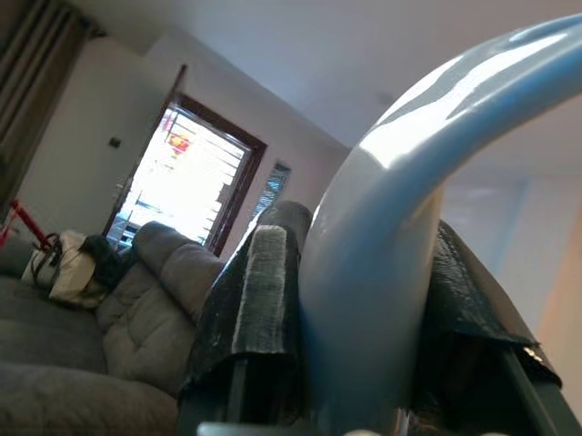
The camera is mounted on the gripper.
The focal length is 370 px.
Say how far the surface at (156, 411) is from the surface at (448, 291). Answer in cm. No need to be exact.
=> About 106 centimetres
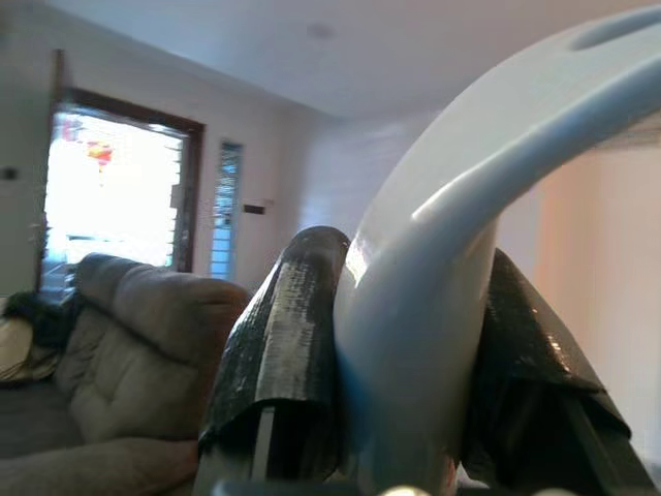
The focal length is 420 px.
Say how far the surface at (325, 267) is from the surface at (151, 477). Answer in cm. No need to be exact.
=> About 104 centimetres
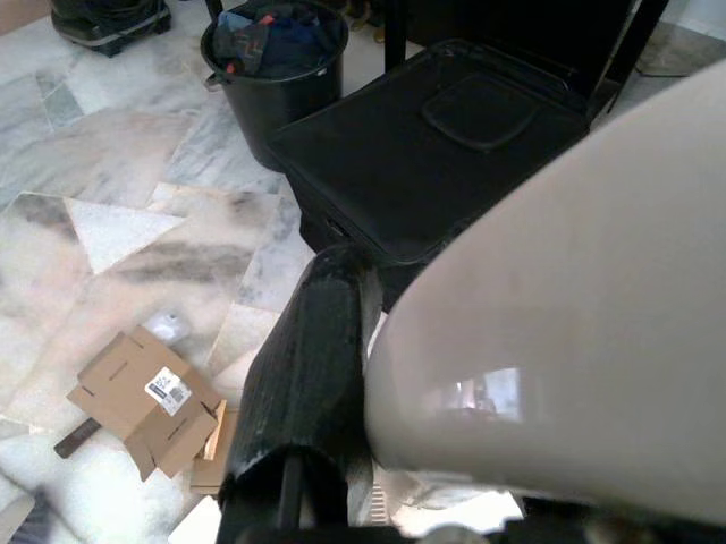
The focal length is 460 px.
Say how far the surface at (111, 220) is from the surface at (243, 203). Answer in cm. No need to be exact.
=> About 29 centimetres
